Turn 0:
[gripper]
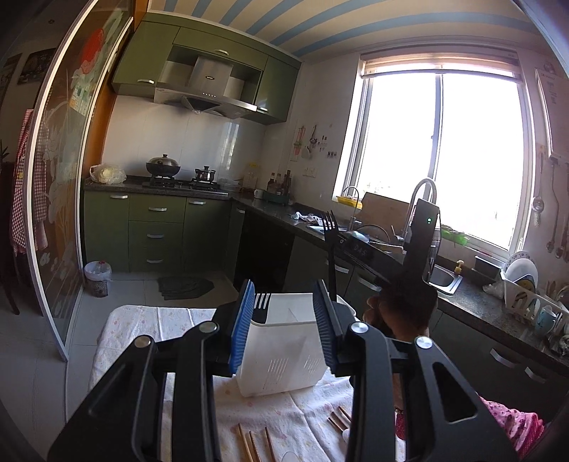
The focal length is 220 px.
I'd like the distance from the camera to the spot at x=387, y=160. 4.6 feet
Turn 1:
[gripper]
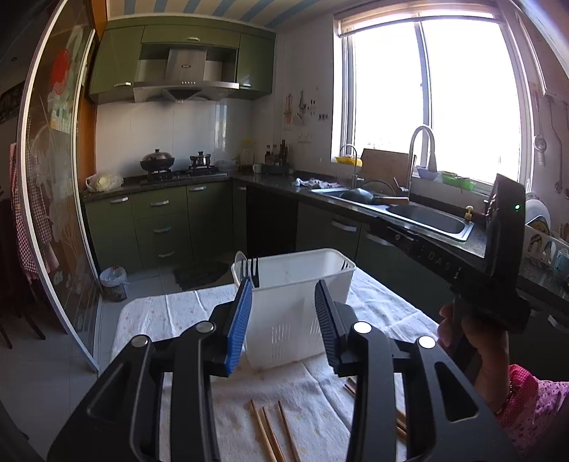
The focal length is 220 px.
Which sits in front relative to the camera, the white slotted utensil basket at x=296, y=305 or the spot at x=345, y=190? The white slotted utensil basket at x=296, y=305
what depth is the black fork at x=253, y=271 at 0.9 feet
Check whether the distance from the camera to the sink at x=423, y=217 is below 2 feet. No
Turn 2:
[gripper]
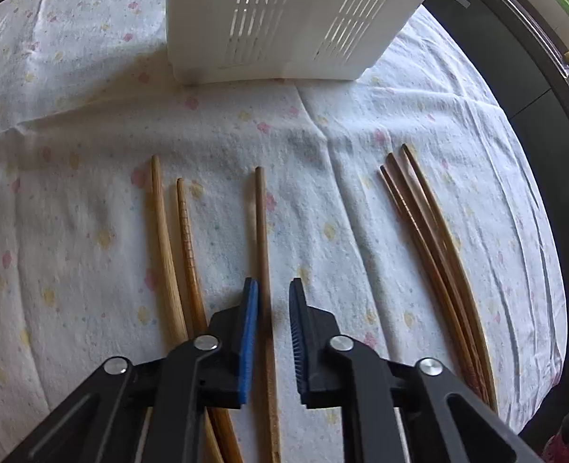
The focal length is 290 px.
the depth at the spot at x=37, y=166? 0.4 feet
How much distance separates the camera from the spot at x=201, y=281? 0.4 feet
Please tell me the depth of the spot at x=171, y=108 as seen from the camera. 0.5 feet
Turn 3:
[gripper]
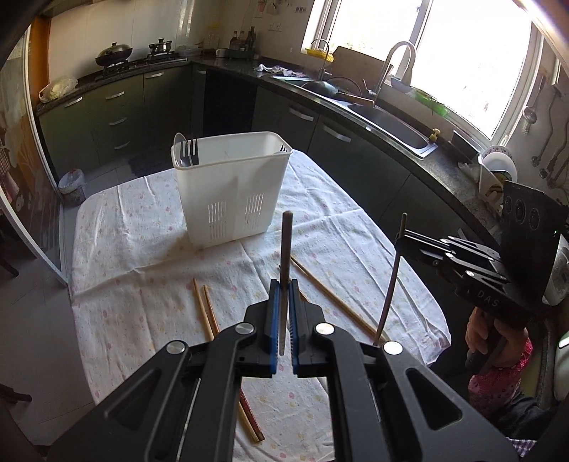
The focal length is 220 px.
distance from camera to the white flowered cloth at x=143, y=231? 1.1 feet
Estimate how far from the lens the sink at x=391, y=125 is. 3.0 feet
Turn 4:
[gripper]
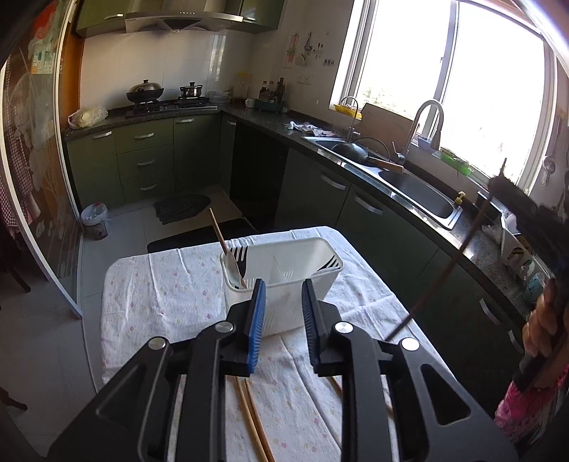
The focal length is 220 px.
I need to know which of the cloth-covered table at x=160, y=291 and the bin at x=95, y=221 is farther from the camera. The bin
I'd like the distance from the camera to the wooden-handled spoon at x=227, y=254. 0.8 feet
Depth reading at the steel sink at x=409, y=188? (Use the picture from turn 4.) 3.2 feet
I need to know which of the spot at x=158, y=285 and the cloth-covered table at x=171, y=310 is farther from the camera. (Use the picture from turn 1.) The spot at x=158, y=285
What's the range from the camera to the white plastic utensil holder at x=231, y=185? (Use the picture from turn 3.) 0.8 feet
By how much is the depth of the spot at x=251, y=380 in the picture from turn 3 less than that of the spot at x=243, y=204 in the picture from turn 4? 4.6 feet
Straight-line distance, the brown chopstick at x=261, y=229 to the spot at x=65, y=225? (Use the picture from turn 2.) 0.3 feet
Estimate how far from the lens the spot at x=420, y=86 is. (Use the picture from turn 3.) 2.8 feet
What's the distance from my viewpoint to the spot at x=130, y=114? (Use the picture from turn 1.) 5.0 feet
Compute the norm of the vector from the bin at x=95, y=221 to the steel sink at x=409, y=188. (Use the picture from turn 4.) 6.7 feet
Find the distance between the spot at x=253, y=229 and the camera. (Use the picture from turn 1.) 5.3 feet
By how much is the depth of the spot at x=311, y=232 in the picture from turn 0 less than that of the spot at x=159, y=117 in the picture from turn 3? 1.0 feet
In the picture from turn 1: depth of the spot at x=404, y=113 3.7 feet
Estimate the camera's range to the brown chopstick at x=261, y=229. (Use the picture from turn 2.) 0.5 feet
